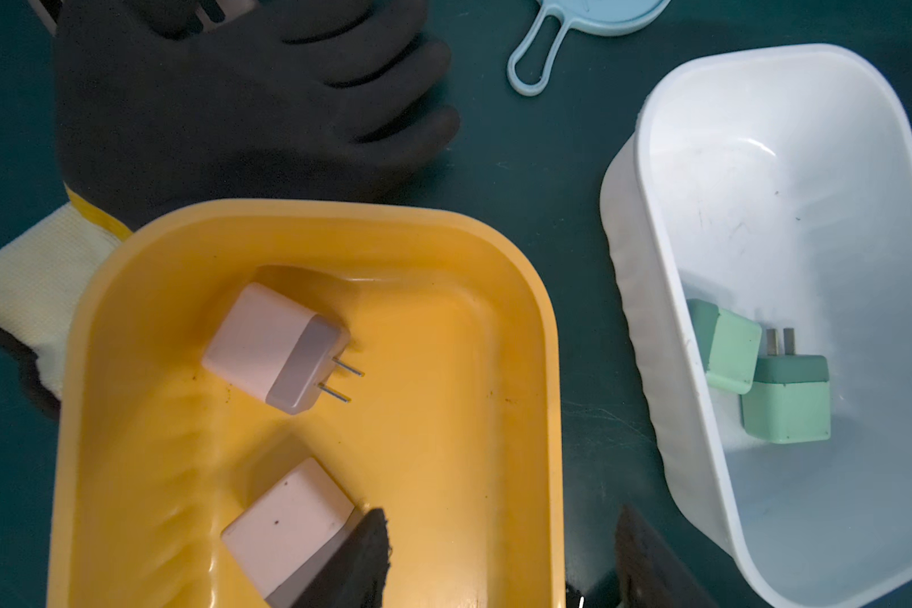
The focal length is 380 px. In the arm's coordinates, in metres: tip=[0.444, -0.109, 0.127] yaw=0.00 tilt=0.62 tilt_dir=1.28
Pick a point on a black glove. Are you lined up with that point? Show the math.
Black glove: at (228, 78)
Spot straight below the gripper: (462, 419)
Gap right in the picture ≈ -0.105 m
Gap up in the picture ≈ 0.144 m
Picture right, in the arm's axes = (cos(yaw), sin(yaw)) = (cos(0.00), sin(0.00)) = (1.000, 0.000)
Picture up, in the arm's axes = (-sin(yaw), cos(yaw)) = (0.000, 1.000)
Move = gap right · picture right + gap up · picture up = -0.105 · (1.000, 0.000) + 0.144 · (0.000, 1.000) = (-0.105, 0.144) m
New position = tip + move = (0.444, -0.109) + (-0.105, 0.144) = (0.339, 0.035) m
Length of the move = √((-0.105)² + 0.144²) = 0.178 m
Lined up (within 0.02 m)? 0.178 ≥ 0.02, so no
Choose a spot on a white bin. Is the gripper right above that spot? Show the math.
White bin: at (624, 256)
Spot straight below the gripper: (462, 419)
Gap right in the picture ≈ 0.080 m
Gap up in the picture ≈ 0.078 m
Picture right, in the arm's axes = (cos(yaw), sin(yaw)) = (cos(0.00), sin(0.00)) = (1.000, 0.000)
Picture up, in the arm's axes = (-sin(yaw), cos(yaw)) = (0.000, 1.000)
Move = gap right · picture right + gap up · picture up = 0.080 · (1.000, 0.000) + 0.078 · (0.000, 1.000) = (0.080, 0.078) m
New position = tip + move = (0.444, -0.109) + (0.080, 0.078) = (0.524, -0.031) m
Length of the move = √(0.080² + 0.078²) = 0.112 m
Lined up (within 0.02 m)? 0.112 ≥ 0.02, so no
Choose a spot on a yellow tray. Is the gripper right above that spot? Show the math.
Yellow tray: at (330, 215)
Spot straight below the gripper: (462, 419)
Gap right in the picture ≈ -0.056 m
Gap up in the picture ≈ 0.082 m
Picture right, in the arm's axes = (cos(yaw), sin(yaw)) = (cos(0.00), sin(0.00)) = (1.000, 0.000)
Picture up, in the arm's axes = (-sin(yaw), cos(yaw)) = (0.000, 1.000)
Move = gap right · picture right + gap up · picture up = -0.056 · (1.000, 0.000) + 0.082 · (0.000, 1.000) = (-0.056, 0.082) m
New position = tip + move = (0.444, -0.109) + (-0.056, 0.082) = (0.388, -0.027) m
Length of the move = √((-0.056)² + 0.082²) = 0.099 m
Lined up (within 0.02 m)? 0.099 ≥ 0.02, so no
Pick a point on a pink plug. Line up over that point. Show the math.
Pink plug: at (289, 523)
Spot straight below the gripper: (462, 419)
Gap right in the picture ≈ -0.074 m
Gap up in the picture ≈ -0.032 m
Picture right, in the arm's axes = (cos(yaw), sin(yaw)) = (cos(0.00), sin(0.00)) = (1.000, 0.000)
Picture up, in the arm's axes = (-sin(yaw), cos(yaw)) = (0.000, 1.000)
Move = gap right · picture right + gap up · picture up = -0.074 · (1.000, 0.000) + (-0.032) · (0.000, 1.000) = (-0.074, -0.032) m
New position = tip + move = (0.444, -0.109) + (-0.074, -0.032) = (0.370, -0.141) m
Length of the move = √((-0.074)² + (-0.032)²) = 0.081 m
Lined up before the move (within 0.02 m)? 0.081 ≥ 0.02, so no
